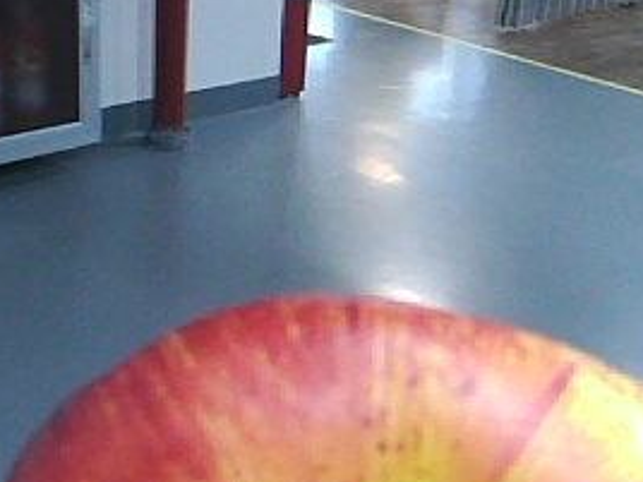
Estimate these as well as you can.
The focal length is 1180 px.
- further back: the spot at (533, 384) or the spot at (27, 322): the spot at (27, 322)
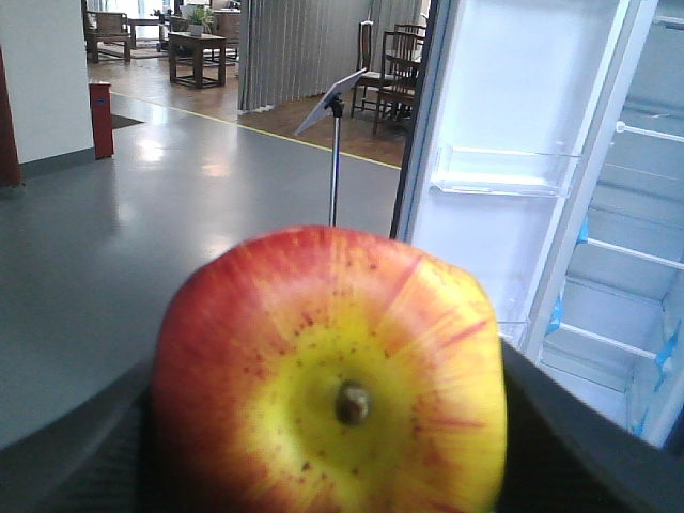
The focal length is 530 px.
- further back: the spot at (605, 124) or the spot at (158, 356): the spot at (605, 124)
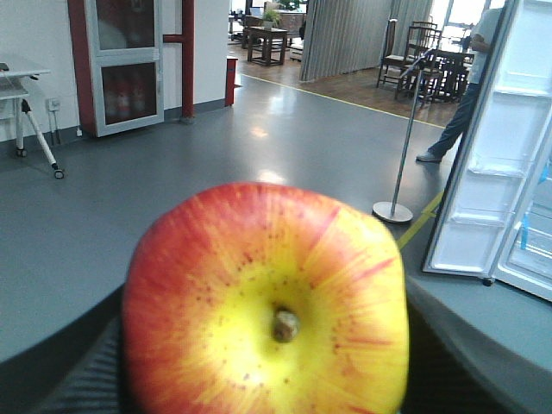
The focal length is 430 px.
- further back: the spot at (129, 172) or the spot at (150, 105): the spot at (150, 105)
